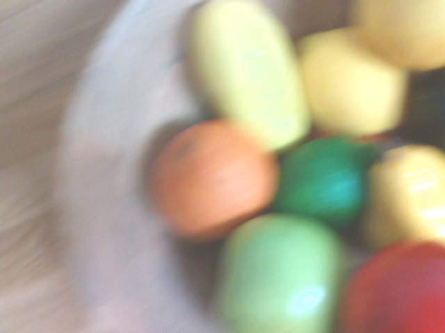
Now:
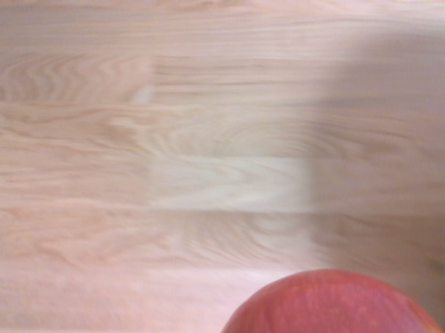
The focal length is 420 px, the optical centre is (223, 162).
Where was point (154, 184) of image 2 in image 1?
out of view
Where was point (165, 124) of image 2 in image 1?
out of view
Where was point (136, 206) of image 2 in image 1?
out of view
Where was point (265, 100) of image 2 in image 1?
out of view
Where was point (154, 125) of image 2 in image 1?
out of view
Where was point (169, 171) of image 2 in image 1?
out of view
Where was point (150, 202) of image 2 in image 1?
out of view
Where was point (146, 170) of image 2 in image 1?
out of view
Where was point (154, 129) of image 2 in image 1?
out of view
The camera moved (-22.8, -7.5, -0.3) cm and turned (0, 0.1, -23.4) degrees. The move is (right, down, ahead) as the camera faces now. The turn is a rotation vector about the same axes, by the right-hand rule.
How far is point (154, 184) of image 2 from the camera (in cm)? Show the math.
In image 1: out of view, so can't triangulate
Estimated depth ≈ 35.9 cm
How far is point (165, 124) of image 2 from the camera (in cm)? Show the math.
In image 1: out of view, so can't triangulate
Estimated depth ≈ 37.1 cm
